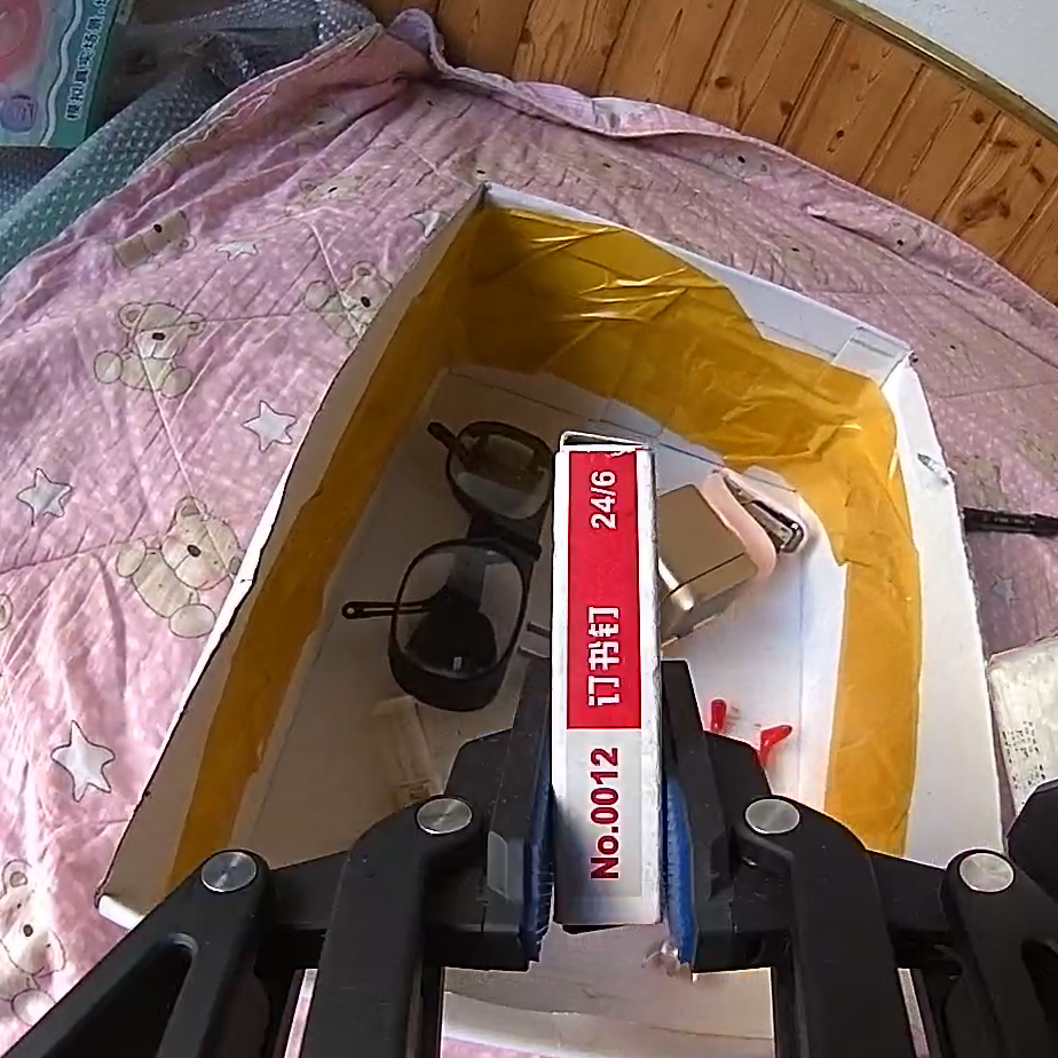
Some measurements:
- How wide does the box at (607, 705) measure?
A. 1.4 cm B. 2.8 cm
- A
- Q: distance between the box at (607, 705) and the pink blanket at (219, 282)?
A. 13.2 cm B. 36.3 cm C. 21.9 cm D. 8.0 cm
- B
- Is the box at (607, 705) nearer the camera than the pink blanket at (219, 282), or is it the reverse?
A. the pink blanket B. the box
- B
